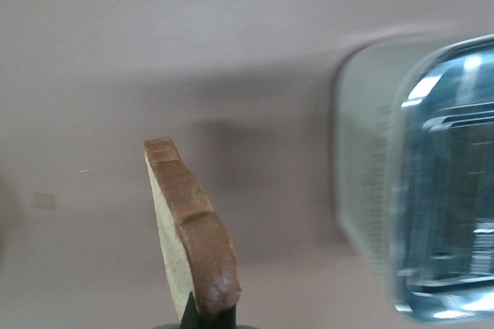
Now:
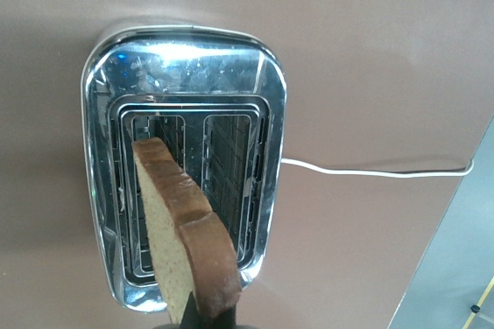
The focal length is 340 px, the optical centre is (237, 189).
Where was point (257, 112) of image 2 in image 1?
out of view
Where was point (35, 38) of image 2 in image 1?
[285, 77]
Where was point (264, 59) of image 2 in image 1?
out of view
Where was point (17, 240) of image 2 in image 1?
[255, 256]
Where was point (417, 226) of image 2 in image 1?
out of view
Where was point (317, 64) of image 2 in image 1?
out of view
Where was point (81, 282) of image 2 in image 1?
[303, 296]
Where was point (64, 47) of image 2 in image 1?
[307, 80]
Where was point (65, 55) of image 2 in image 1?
[307, 87]
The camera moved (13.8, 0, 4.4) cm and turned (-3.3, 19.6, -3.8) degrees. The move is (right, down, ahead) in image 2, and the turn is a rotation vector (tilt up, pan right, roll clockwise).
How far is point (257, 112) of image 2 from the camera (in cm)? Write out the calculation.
Same point in image 1: out of view, so can't triangulate
Depth ≈ 26.4 cm
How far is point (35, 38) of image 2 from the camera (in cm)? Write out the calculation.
Same point in image 1: (285, 77)
Lens distortion: small
With the camera's turn undone = (285, 77) rotated by (3.3, -19.6, 3.8) degrees = (176, 53)
Disparity in x = 176 - 35 = 141 px
Pixels from centre = 176 - 237 = -61 px
Depth = (focal length · move right - pixels from centre · move ahead) / disparity = (340 · 13.8 - (-61) · 4.4) / 141 = (4692 - (-268.4)) / 141 = 4960.4 / 141 = 35.2 cm
